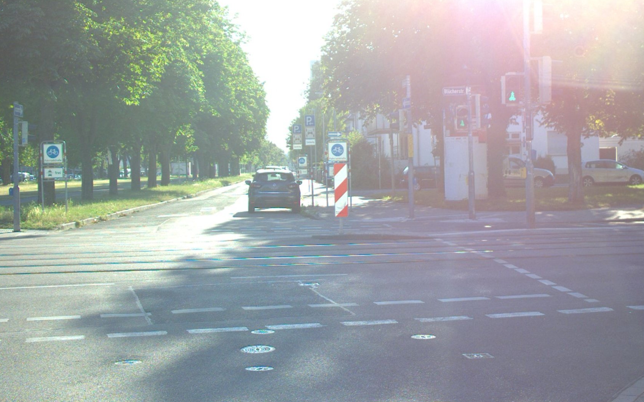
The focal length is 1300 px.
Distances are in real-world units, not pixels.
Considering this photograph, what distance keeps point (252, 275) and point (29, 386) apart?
7.52m

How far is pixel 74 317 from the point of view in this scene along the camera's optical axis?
13111 millimetres

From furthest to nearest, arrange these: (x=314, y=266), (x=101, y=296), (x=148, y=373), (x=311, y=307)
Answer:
(x=314, y=266), (x=101, y=296), (x=311, y=307), (x=148, y=373)

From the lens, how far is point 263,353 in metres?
10.6

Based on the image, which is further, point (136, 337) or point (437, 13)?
point (437, 13)

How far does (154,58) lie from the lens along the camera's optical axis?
53.3 m

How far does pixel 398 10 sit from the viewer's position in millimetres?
43120

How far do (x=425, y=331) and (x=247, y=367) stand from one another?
2233 mm

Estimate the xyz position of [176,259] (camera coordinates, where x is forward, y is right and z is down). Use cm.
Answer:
(1973, -219, 88)

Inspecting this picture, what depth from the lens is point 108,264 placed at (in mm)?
19068

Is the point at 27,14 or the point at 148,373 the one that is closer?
the point at 148,373

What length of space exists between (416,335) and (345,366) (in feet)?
5.27

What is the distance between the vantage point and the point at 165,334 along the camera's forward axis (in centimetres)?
1169

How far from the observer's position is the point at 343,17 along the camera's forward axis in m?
56.7

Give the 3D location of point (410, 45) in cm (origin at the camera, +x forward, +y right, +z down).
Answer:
(4476, 305, -533)

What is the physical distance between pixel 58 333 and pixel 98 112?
4950 cm

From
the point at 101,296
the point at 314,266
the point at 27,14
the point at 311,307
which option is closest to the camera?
the point at 311,307

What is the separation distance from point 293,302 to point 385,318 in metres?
1.58

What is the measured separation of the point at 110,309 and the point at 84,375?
3.87 meters

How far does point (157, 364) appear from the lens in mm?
10041

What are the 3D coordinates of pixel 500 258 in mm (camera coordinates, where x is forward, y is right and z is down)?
(18406, 2520, 813)

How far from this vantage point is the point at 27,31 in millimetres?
36053

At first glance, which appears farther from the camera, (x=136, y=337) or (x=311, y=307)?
(x=311, y=307)
